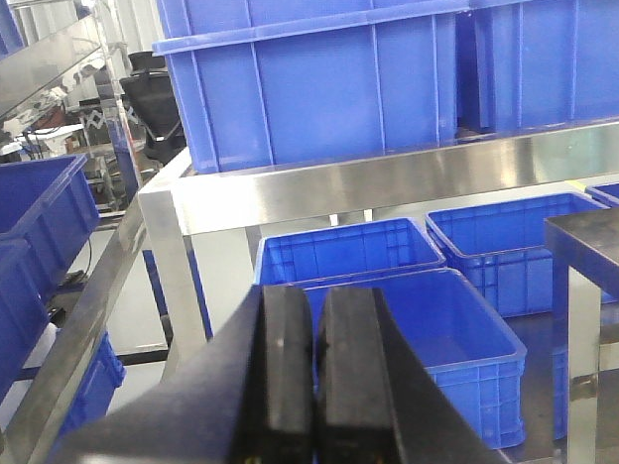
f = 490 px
Which is nearest the camera out of pixel [70, 199] and pixel [339, 177]?
pixel [339, 177]

Pixel [38, 191] — depth?
109.0cm

If I'm looking through this camera, how far away is pixel [403, 151]?
54.6cm

Camera-to-pixel [371, 83] range?
55.3cm

